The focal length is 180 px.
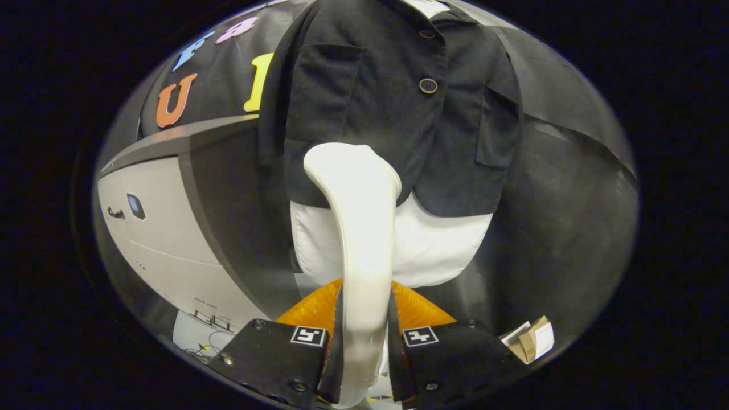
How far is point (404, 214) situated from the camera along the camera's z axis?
23.5cm

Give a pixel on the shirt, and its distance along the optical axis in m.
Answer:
[392,109], 0.164 m

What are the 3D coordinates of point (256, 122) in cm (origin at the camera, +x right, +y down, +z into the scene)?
(-15.5, -13.3, 18.8)

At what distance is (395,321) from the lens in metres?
0.079

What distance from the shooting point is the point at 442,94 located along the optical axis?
0.161 meters

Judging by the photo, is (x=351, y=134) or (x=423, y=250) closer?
(x=351, y=134)

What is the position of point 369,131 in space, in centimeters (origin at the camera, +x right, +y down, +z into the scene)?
(0.0, -9.0, 17.4)

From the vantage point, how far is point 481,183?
0.749 ft

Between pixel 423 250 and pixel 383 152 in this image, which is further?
pixel 423 250

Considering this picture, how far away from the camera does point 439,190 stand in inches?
8.75

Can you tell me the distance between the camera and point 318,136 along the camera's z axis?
170 millimetres

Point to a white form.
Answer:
[433, 250]

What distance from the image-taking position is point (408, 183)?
20.4cm

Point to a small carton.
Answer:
(532, 341)

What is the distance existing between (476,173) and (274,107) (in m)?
0.298

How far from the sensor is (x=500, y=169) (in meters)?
0.225

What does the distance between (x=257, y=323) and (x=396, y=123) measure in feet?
0.715

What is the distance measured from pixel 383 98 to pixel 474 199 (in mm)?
197

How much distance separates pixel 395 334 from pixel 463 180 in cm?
22.2

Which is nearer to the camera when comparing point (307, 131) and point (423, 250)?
point (307, 131)

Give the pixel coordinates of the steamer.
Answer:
[355,228]
